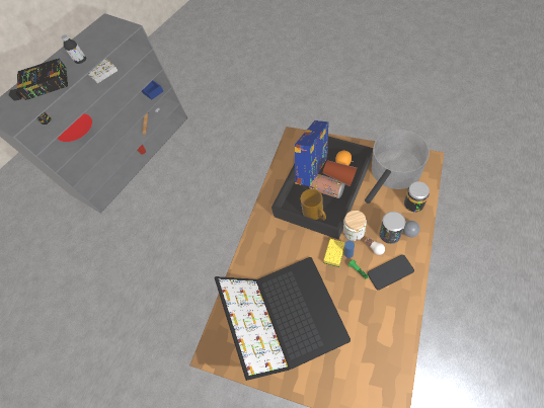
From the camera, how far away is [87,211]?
94.50 inches

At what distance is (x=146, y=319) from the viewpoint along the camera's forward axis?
77.78 inches

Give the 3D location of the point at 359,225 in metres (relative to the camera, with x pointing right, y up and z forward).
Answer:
(0.293, -0.072, 1.205)

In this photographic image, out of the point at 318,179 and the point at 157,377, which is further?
the point at 157,377

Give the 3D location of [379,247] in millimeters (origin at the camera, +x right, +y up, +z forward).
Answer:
(366, -148, 1217)

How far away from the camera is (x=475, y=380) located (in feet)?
5.218

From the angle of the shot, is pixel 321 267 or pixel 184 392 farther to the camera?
pixel 184 392

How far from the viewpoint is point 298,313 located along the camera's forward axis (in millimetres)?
1178

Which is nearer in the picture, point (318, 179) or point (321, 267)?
point (321, 267)

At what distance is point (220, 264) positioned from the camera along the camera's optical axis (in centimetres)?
206.9

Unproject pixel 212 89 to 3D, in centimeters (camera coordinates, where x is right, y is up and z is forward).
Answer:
(-45.3, 87.6, 281.4)

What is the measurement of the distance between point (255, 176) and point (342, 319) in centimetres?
134.2

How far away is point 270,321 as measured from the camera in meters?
1.172

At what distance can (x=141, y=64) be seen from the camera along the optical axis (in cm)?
236.8

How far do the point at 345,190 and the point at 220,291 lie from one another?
61.6 cm

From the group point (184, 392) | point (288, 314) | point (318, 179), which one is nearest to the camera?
point (288, 314)

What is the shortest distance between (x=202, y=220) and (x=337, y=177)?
1.153m

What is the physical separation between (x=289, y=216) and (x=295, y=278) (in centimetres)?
22.6

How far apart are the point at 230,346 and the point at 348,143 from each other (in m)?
0.856

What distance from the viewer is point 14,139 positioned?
176.8cm

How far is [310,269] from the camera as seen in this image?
1247 millimetres

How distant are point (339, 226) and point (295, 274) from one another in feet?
0.744

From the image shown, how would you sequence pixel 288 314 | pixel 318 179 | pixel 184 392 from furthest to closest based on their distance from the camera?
pixel 184 392
pixel 318 179
pixel 288 314
